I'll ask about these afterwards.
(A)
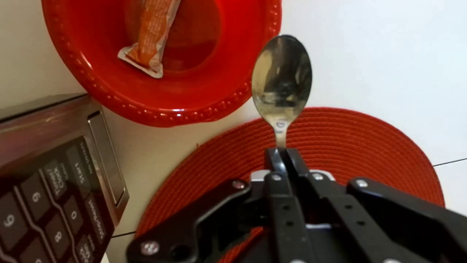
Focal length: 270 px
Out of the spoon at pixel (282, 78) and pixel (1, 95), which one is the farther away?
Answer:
Pixel (1, 95).
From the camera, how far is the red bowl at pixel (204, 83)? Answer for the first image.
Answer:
About 216 mm.
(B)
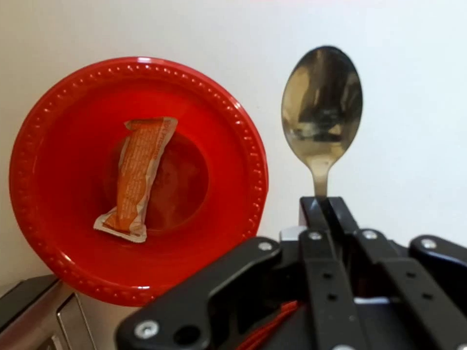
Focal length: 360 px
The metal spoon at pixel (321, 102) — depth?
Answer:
About 165 mm.
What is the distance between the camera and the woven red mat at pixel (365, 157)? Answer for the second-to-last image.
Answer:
About 278 mm.
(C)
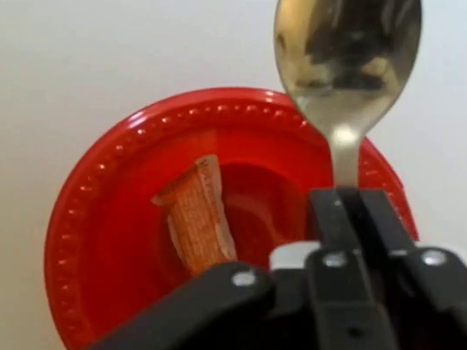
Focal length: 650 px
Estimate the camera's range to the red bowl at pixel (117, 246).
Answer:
About 272 mm.
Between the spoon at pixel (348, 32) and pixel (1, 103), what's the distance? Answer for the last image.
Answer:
About 180 mm.
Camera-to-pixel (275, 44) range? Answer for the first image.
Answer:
About 162 mm.
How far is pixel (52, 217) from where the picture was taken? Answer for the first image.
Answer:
About 114 mm.
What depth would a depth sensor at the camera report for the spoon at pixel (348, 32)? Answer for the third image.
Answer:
About 164 mm.
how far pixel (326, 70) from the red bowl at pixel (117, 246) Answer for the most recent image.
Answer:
About 139 mm.
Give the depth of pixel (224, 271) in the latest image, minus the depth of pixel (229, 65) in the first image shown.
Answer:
-90 mm.
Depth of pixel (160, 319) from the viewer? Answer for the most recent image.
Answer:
About 109 mm.
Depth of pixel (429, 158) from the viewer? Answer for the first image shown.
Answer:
About 294 mm.
